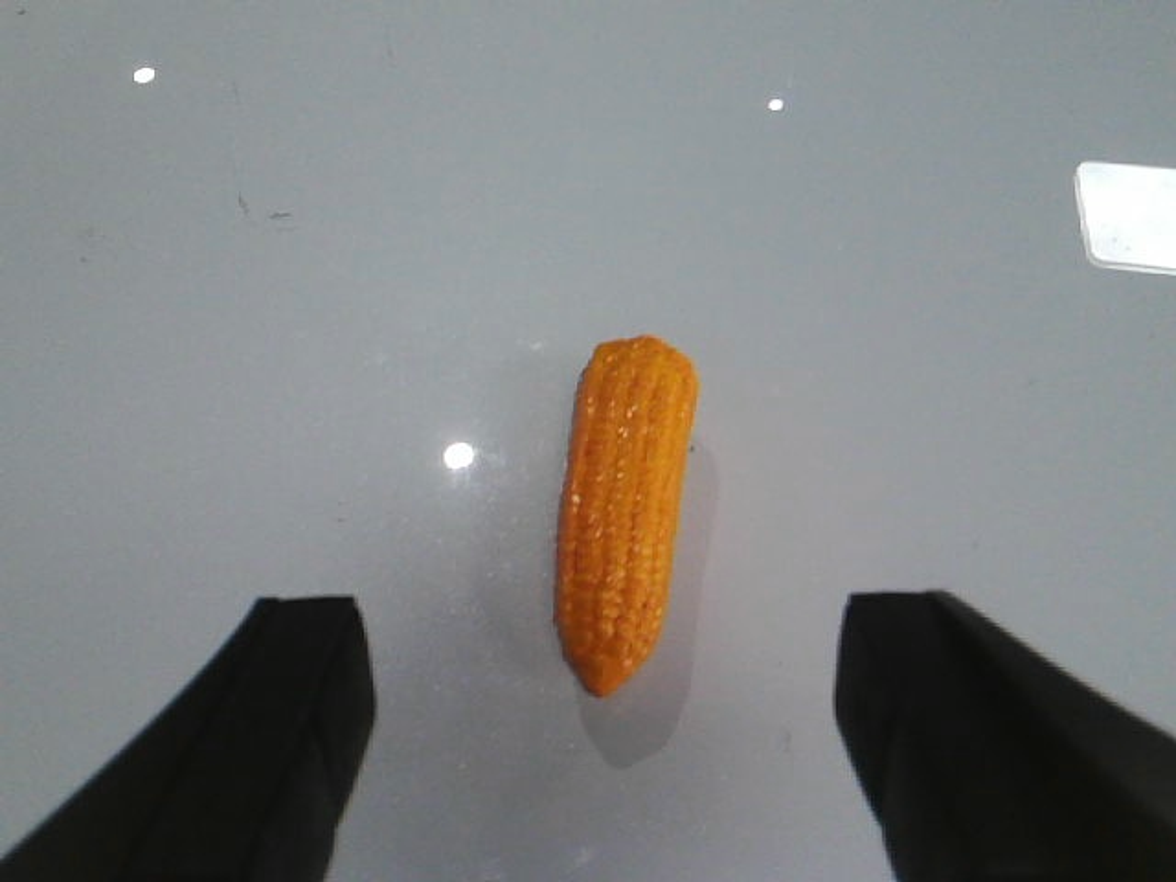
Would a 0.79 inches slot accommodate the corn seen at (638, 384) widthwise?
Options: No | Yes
No
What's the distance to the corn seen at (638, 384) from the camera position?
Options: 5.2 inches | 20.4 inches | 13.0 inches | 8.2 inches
13.0 inches
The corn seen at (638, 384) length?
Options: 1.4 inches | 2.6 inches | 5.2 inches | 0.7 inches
5.2 inches
